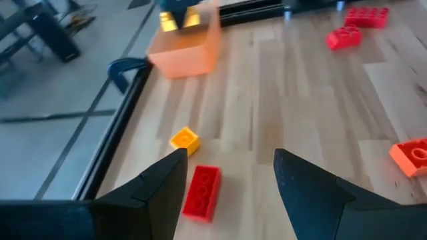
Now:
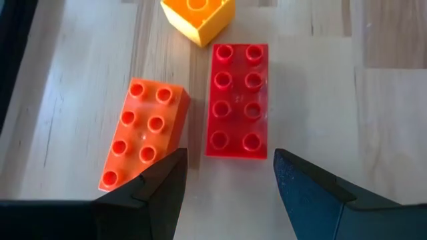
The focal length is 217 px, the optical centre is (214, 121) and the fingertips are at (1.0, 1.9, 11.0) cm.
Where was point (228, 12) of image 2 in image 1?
[198, 142]
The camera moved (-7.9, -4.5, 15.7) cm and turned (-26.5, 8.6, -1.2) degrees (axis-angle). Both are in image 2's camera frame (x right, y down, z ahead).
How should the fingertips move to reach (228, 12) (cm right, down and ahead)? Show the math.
Same point in image 1: (198, 142)
Lens distortion: small
With the camera's turn undone = (198, 142) rotated by (26.5, -8.6, 1.2) degrees = (162, 36)
Parallax in x = 162 - 228 = -66 px
Pixels from centre = 162 - 214 = -52 px
Depth = (focal length · move right - pixels from centre · move ahead) / parallax = (217 · (-7.9) - (-52) · 15.7) / (-66) = (-1714.3 - (-816.4)) / (-66) = -897.9 / (-66) = 13.6 cm
Right of the camera = (x - centre x) · depth / focal length = (228 - 214) · 13.6 / 217 = 0.9 cm
Down from the camera = (y - centre y) · depth / focal length = (12 - 121) · 13.6 / 217 = -6.8 cm
Offset = (right, down, depth) - fingertips = (0.9, -6.8, 13.6) - (1.0, 1.9, 11.0) = (-0.1, -8.7, 2.6) cm
Between the fingers? no
